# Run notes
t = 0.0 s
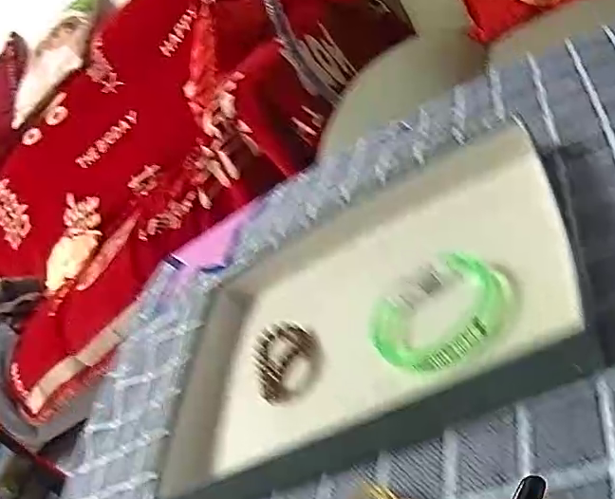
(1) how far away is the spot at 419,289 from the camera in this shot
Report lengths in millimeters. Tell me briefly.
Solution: Its depth is about 358 millimetres.
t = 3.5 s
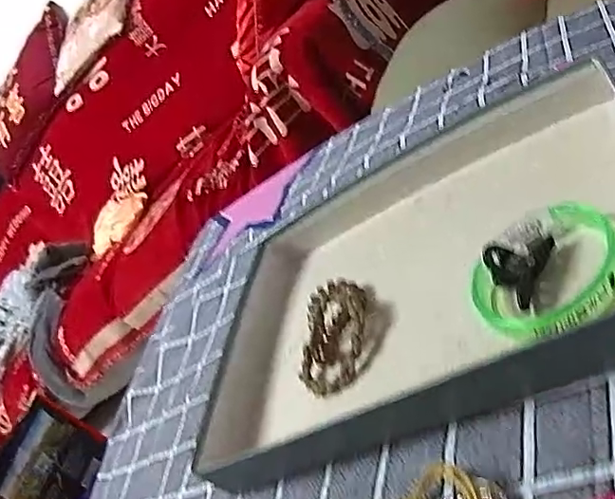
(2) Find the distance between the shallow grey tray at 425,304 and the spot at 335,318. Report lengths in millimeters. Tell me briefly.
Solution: Close to 53 millimetres.
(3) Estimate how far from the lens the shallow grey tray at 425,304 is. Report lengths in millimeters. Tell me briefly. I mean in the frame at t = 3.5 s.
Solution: Roughly 318 millimetres.
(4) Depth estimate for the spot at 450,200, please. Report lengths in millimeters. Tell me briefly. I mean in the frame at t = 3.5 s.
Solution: That's 375 millimetres.
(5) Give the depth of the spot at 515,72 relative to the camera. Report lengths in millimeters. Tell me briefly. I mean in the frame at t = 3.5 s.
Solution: Maybe 450 millimetres.
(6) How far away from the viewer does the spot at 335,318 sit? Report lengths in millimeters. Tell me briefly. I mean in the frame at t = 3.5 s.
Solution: About 337 millimetres from the camera.
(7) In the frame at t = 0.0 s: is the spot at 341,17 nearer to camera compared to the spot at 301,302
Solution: No
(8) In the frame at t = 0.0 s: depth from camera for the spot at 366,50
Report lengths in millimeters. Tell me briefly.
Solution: About 1412 millimetres.
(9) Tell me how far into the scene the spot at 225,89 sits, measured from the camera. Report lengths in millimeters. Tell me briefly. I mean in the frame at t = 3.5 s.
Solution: The depth is 1712 millimetres.
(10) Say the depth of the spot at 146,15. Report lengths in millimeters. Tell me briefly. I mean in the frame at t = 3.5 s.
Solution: Roughly 1706 millimetres from the viewpoint.
